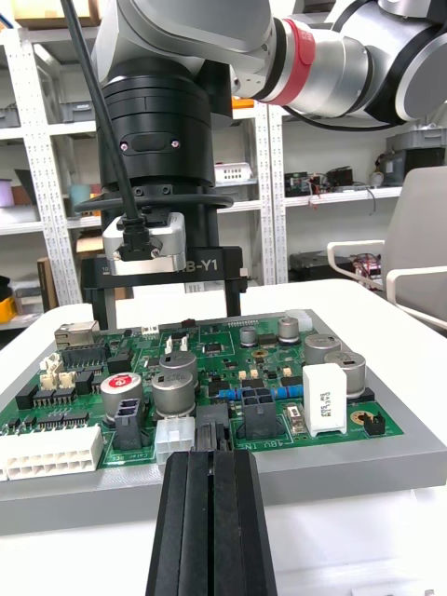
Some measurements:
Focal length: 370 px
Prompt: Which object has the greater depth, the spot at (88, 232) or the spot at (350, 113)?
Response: Of the spot at (88, 232) and the spot at (350, 113), the more distant from the viewpoint is the spot at (88, 232).

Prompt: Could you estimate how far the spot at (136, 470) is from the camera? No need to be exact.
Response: The range from the camera to the spot at (136, 470) is 14cm.

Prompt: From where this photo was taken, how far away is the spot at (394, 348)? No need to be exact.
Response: From the lens, the spot at (394, 348) is about 52cm away.

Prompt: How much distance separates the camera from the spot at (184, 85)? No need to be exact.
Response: The distance from the camera to the spot at (184, 85) is 28cm.

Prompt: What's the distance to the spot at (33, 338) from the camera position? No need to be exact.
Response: Measured from the camera, the spot at (33, 338) is 70cm away.

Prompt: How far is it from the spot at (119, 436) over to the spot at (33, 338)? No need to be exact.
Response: The Euclidean distance from the spot at (119, 436) to the spot at (33, 338) measures 63cm.

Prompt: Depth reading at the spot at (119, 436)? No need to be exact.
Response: The camera is separated from the spot at (119, 436) by 15cm.

